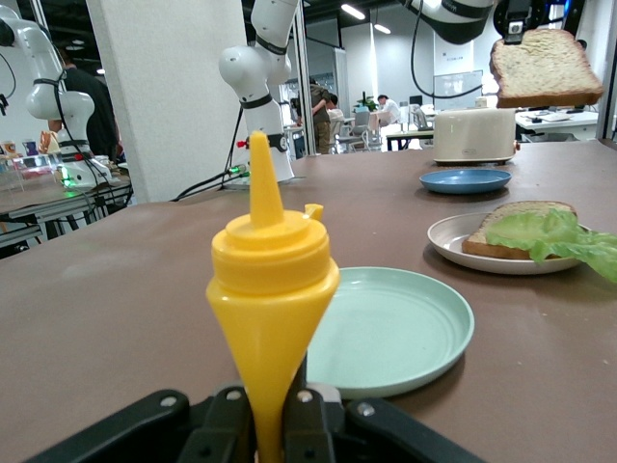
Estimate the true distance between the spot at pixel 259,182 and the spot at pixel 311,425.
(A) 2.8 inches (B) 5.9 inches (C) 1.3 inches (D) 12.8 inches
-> A
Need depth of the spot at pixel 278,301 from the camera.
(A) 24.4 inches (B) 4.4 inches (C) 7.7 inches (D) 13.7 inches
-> B
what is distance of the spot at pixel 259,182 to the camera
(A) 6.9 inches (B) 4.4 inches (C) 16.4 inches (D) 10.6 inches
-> B
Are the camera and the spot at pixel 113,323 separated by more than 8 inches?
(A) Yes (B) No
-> A
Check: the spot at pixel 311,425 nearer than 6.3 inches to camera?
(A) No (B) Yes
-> B
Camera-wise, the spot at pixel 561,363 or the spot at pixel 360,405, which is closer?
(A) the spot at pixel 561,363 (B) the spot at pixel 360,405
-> B
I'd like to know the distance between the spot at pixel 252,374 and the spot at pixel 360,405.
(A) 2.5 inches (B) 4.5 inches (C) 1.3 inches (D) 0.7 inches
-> C
